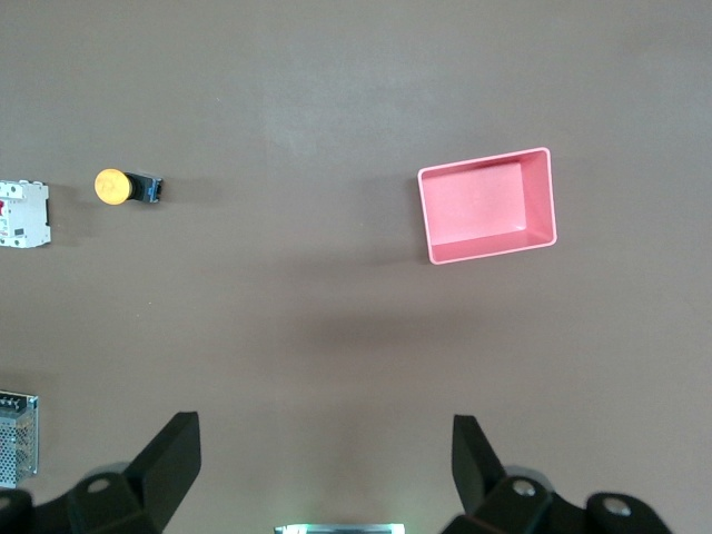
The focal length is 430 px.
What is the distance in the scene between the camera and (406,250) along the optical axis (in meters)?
0.558

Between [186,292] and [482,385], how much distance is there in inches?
16.69

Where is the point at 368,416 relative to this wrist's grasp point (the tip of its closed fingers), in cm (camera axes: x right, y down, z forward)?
(2.5, 15.0, 44.6)

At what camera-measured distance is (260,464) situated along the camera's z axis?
0.630 m

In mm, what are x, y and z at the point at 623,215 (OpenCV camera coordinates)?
(337, -68, 544)

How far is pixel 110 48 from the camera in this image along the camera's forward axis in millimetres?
512

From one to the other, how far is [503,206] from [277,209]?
0.939 feet

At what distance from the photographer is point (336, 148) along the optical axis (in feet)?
1.747

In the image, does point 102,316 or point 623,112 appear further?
point 102,316

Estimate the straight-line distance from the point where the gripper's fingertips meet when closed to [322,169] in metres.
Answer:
0.418

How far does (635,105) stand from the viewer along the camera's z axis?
0.516m

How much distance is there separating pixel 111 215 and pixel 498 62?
52.0 centimetres

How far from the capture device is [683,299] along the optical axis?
0.566 metres

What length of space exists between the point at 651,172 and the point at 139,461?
61.9 centimetres

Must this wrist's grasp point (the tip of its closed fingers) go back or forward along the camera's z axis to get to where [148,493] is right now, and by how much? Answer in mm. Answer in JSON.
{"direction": "back", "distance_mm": 50}

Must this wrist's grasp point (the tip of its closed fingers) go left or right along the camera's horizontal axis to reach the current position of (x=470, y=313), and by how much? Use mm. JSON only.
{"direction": "right", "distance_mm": 159}

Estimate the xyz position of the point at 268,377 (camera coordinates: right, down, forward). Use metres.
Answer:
(-0.126, 0.152, 0.600)

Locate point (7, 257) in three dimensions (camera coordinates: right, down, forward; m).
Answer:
(-0.469, -0.015, 0.569)

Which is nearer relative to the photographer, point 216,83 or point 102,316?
point 216,83

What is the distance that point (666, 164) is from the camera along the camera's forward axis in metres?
0.530

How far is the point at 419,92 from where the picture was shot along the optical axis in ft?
1.697

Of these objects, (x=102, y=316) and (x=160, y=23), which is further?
(x=102, y=316)

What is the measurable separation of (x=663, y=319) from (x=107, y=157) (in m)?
0.757

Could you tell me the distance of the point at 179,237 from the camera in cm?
55.9

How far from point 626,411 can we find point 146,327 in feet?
2.232
